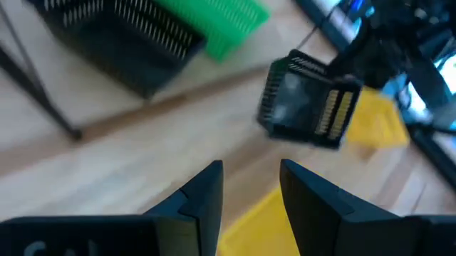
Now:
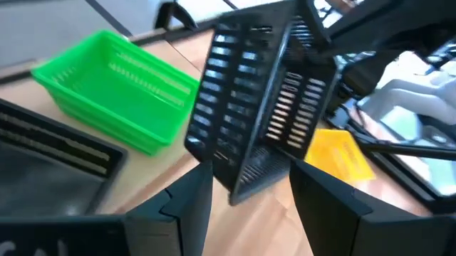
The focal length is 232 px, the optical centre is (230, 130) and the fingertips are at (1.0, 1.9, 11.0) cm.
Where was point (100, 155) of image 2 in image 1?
[186, 36]
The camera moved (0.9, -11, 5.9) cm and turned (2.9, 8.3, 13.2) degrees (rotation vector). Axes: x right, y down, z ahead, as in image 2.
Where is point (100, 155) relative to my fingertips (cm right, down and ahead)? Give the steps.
In image 1: (186, 36)
Lens distortion: small
Without the rotation = (186, 36) rotated by (-2.9, -8.3, -13.2) degrees = (131, 62)
Parallax in y = 62 - 155 = -93 px
Pixels from centre = 62 - 130 = -68 px
Depth = (focal length * move down - pixels from centre * move ahead) / parallax = (232 * (-11) - (-68) * 5.9) / (-93) = (-2552 - (-401.2)) / (-93) = -2150.8 / (-93) = 23.1 cm
Right of the camera ≈ -13.1 cm
Down from the camera ≈ 2.5 cm
Offset = (right, down, depth) - fingertips = (-13.1, 2.5, 23.1) - (1.0, 1.9, 11.0) = (-14.1, 0.6, 12.1) cm
Is that point where the fingertips would close? no
